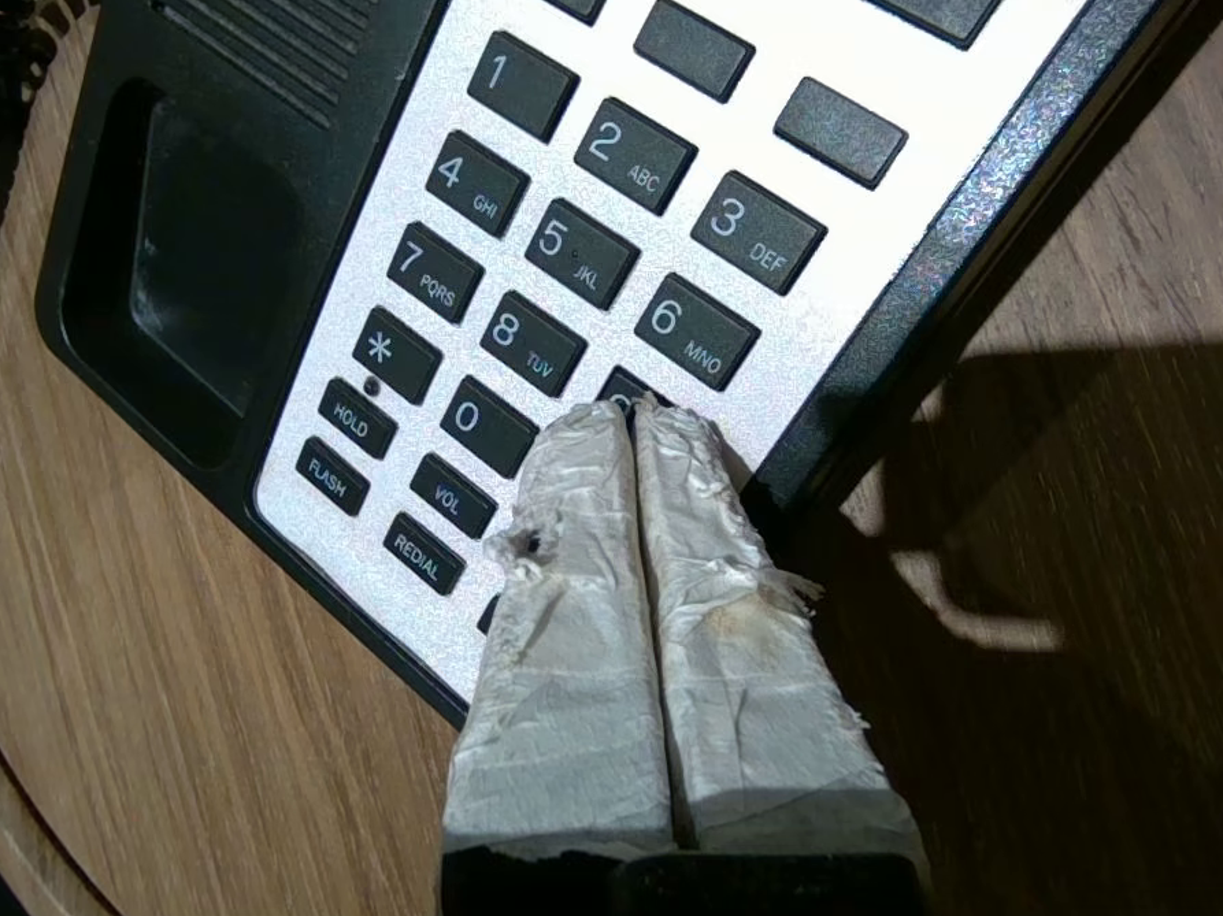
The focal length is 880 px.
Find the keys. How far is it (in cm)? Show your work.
Pixel: (574, 248)
Opposite edges: (538, 225), (622, 281)
Size in the image = √((622 − 538)² + (281 − 225)²) = 101 px
Real size ≈ 1.4 cm
Distance from the camera = focal length × real size ÷ size in the image = 880 × 1.4 ÷ 101 = 12.2 cm
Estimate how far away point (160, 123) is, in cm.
15.8
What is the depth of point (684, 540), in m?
0.095
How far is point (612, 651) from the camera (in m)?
0.083
